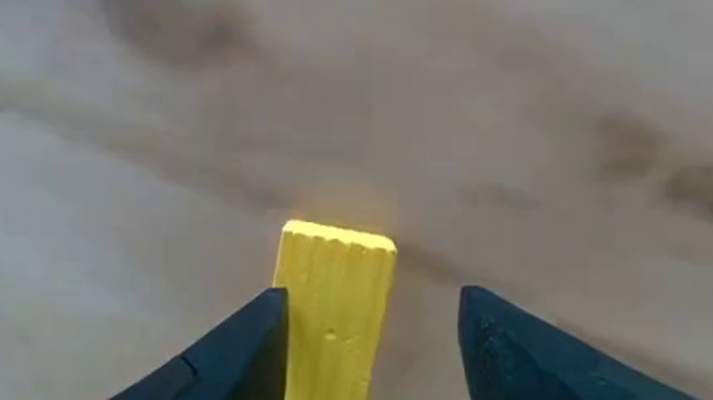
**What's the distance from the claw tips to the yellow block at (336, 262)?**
Distance is 1.3 cm.

